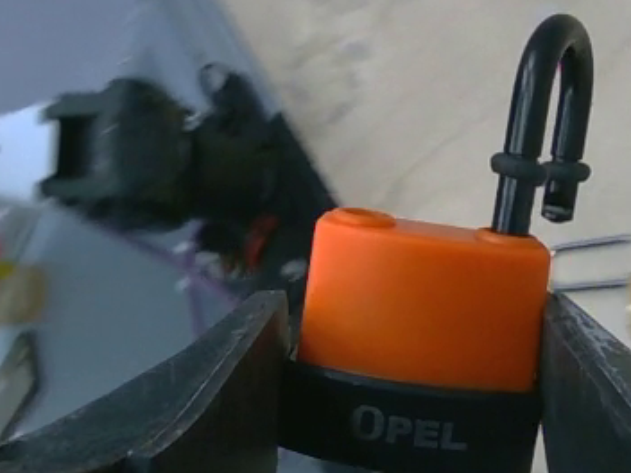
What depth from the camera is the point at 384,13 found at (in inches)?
19.59

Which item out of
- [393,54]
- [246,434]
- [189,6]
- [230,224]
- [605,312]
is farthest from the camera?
[189,6]

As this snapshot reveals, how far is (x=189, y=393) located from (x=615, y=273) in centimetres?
30.2

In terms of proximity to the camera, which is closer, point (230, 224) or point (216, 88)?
point (230, 224)

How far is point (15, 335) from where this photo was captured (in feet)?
2.991

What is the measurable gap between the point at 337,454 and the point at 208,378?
45 mm

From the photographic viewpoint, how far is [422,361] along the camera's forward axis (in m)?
0.131

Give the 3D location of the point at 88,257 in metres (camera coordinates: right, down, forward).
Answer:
(-0.220, 0.018, 0.808)

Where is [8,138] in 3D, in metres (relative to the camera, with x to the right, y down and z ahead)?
(-0.179, -0.059, 0.484)

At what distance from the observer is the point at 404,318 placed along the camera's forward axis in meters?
0.131

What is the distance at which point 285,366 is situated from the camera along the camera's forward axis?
0.130 meters

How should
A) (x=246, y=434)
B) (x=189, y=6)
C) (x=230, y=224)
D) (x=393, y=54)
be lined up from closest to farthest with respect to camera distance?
(x=246, y=434) < (x=393, y=54) < (x=230, y=224) < (x=189, y=6)

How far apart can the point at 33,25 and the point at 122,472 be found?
2.463 ft

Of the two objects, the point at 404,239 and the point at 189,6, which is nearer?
the point at 404,239

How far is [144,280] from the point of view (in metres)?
0.711

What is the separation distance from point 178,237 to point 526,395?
0.556 metres

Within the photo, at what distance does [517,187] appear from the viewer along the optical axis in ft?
0.436

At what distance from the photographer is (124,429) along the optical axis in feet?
0.270

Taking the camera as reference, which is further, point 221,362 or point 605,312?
point 605,312

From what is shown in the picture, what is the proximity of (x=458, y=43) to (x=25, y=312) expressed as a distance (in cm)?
61.6

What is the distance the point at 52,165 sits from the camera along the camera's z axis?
1.565 ft

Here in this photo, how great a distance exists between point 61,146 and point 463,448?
398 millimetres

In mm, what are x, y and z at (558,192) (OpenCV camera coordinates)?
(44, -8, 137)
